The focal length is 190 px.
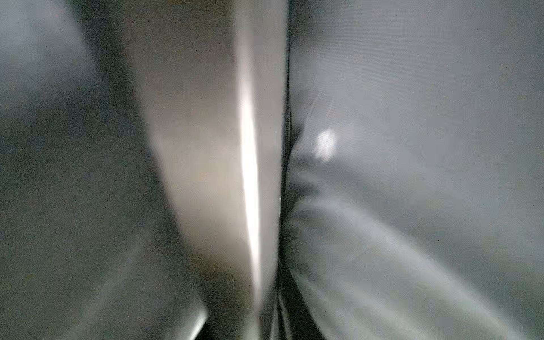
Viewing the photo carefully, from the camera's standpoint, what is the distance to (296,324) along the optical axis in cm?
6.3

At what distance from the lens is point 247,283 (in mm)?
81

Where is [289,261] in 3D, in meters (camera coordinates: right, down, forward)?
(0.020, 0.074, 0.157)

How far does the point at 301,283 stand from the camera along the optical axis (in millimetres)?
151

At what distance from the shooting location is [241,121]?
0.201 ft

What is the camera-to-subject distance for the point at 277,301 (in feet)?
0.31

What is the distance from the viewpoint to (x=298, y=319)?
0.212 feet

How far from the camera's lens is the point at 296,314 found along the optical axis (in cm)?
6.6

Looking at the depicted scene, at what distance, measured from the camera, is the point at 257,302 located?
83 mm

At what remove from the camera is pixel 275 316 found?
0.301ft
